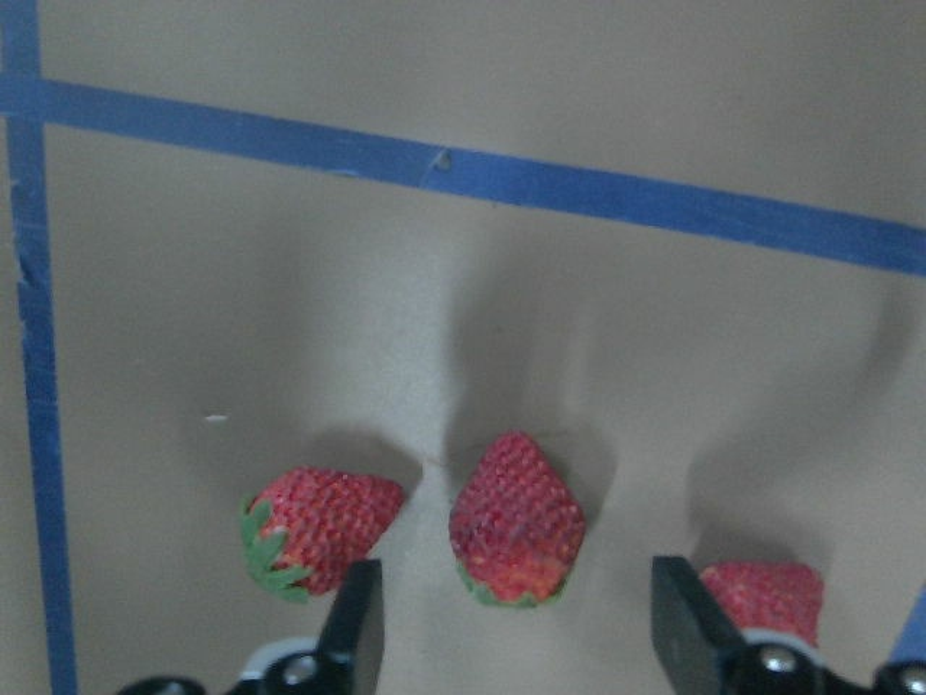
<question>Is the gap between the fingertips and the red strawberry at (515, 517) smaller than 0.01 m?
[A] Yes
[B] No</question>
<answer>B</answer>
